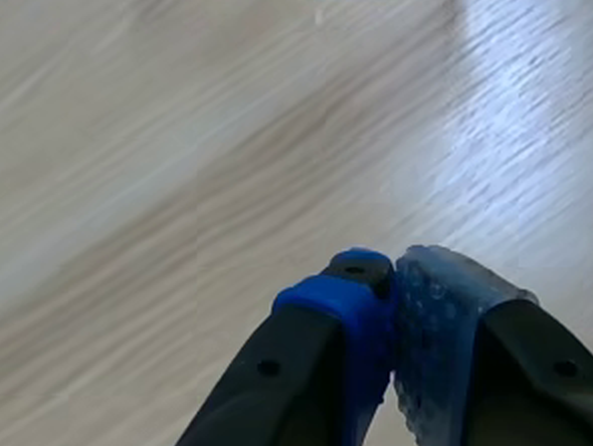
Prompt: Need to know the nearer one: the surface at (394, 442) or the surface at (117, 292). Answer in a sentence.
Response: Of the surface at (394, 442) and the surface at (117, 292), nearest the camera position is the surface at (394, 442).

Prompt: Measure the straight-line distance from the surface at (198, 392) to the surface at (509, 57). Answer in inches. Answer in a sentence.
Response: The distance of the surface at (198, 392) from the surface at (509, 57) is about 6.2 inches.

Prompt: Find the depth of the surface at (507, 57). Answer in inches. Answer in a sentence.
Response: From where the picture was taken, the surface at (507, 57) is about 11.0 inches away.

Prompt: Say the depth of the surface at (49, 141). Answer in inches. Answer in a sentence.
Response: The camera is separated from the surface at (49, 141) by 12.2 inches.

